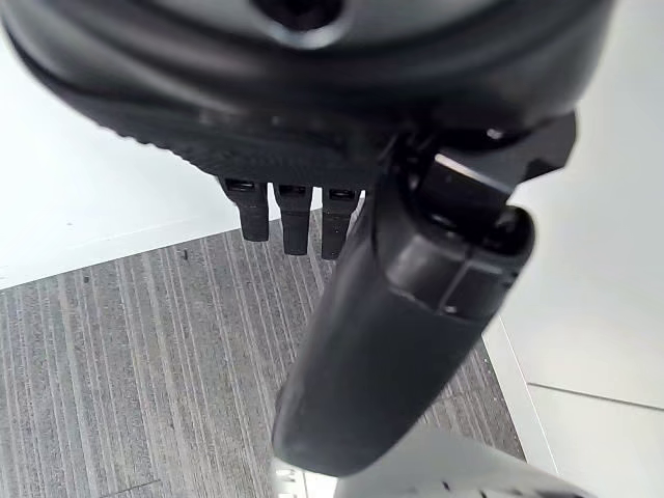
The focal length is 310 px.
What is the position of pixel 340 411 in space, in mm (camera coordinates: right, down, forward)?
(-1, 36, 74)

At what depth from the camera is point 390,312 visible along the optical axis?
2.27 inches

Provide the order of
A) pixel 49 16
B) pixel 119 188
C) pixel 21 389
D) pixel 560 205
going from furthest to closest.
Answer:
pixel 21 389 → pixel 119 188 → pixel 560 205 → pixel 49 16

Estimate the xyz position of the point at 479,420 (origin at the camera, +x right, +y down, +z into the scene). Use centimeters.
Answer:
(24.0, 28.9, 56.5)

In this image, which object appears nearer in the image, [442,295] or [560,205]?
[442,295]

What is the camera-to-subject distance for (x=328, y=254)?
0.147 meters

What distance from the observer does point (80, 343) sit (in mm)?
618

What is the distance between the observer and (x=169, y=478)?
577mm

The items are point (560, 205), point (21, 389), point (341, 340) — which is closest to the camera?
point (341, 340)

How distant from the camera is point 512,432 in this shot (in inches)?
22.15

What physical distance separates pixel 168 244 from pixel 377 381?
70.2 centimetres

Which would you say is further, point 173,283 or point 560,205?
point 173,283

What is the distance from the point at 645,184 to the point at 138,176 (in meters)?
0.545

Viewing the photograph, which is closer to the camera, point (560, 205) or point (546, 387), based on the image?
point (560, 205)

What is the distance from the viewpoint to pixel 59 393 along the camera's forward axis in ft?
1.962

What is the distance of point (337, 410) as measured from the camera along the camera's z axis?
0.244 feet

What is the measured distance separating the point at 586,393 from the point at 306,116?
489 mm

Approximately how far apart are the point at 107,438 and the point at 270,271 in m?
0.431

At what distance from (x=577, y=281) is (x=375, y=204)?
0.375 metres

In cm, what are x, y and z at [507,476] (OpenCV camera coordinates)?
(5.5, 7.4, 10.7)

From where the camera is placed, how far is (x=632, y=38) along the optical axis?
0.214 m

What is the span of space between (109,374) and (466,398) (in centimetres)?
68.0

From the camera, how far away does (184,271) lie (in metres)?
0.652
